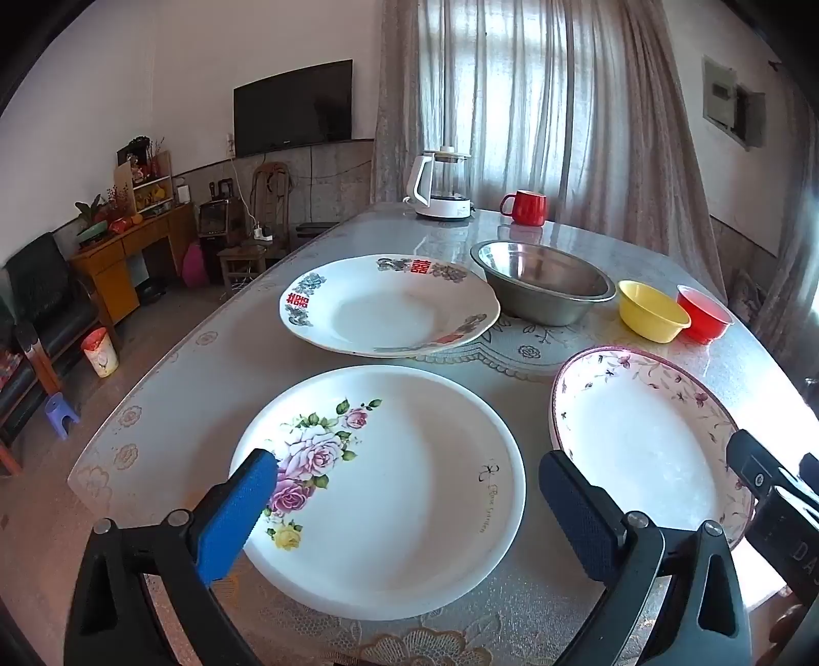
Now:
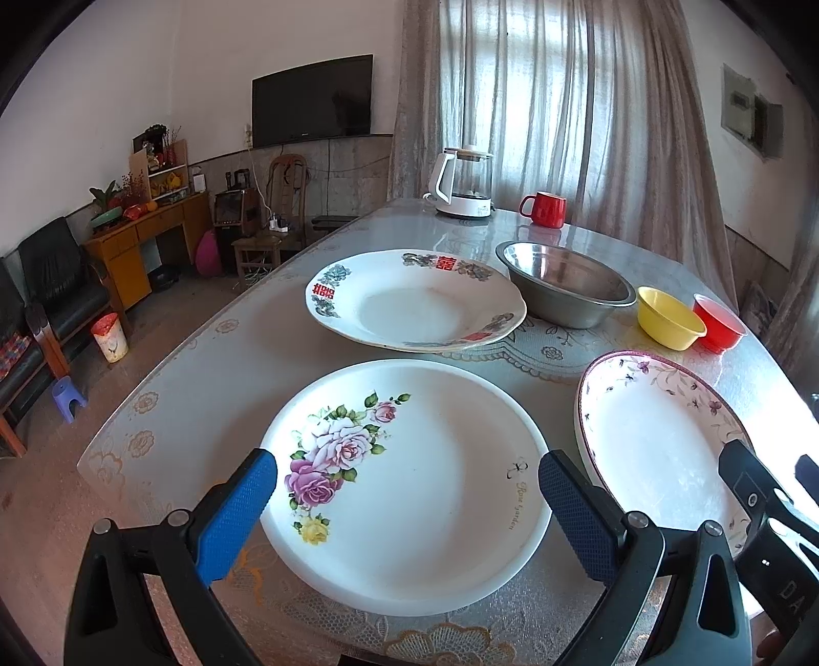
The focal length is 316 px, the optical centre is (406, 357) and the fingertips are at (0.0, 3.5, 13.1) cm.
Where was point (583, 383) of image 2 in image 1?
[558, 381]
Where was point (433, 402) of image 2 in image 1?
[403, 407]
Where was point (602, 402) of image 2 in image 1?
[580, 399]
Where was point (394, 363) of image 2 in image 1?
[363, 370]
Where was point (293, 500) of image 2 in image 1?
[266, 507]
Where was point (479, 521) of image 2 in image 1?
[450, 525]
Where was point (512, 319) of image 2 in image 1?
[485, 320]
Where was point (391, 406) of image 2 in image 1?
[363, 412]
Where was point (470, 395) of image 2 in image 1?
[440, 399]
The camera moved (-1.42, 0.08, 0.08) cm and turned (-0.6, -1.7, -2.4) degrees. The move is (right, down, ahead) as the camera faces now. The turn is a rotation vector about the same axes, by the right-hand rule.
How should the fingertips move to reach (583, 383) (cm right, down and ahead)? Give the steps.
Match in image 1: (558, 381)
Lens distortion: too large to triangulate
Depth by eye ≈ 19.1 cm
Right of the camera ≈ 12.1 cm
Down from the camera ≈ 1.8 cm
From the fingertips = (right, down, depth) - fingertips = (12.1, 1.8, 19.1) - (0.0, 3.5, 13.1) = (12.1, -1.7, 6.0) cm
Is that point where the fingertips would close? no
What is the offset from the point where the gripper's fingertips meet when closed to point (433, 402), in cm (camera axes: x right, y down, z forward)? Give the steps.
Match in image 1: (403, 407)
Lens distortion: small
Corrected for the turn = (403, 407) rotated by (0.6, 1.7, 2.4) degrees = (410, 404)
Disparity in x = 410 - 433 = -23 px
Pixels from centre = 410 - 406 = 4 px
Depth = (focal length * move right - pixels from centre * move ahead) / disparity = (316 * (-1.42) - 4 * 0.08) / (-23) = (-448.72 - 0.32) / (-23) = -449.04 / (-23) = 19.5 cm
Right of the camera = (x - centre x) * depth / focal length = (433 - 406) * 19.5 / 316 = 1.7 cm
Down from the camera = (y - centre y) * depth / focal length = (402 - 357) * 19.5 / 316 = 2.8 cm
From the fingertips = (right, down, depth) - fingertips = (1.7, 2.8, 19.5) - (0.0, 3.5, 13.1) = (1.7, -0.7, 6.4) cm
Is that point where the fingertips would close? no
